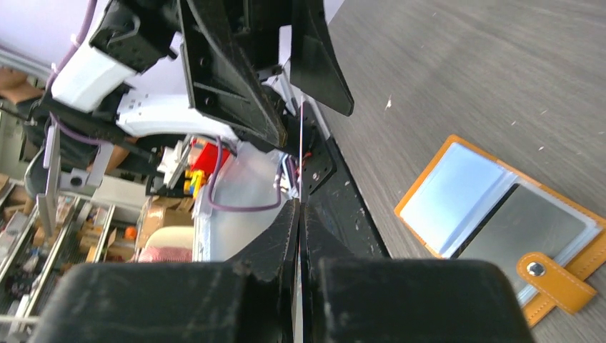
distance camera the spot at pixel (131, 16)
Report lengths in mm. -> Close to 285 millimetres.
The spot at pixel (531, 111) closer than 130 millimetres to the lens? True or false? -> false
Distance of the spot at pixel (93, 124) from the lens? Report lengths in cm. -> 47.7 centimetres or so.
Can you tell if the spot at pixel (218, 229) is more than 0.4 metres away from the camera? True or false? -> true
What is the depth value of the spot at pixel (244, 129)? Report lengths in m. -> The spot at pixel (244, 129) sits about 0.223 metres away.
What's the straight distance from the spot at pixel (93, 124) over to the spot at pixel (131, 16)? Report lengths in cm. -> Just about 26.5 centimetres.
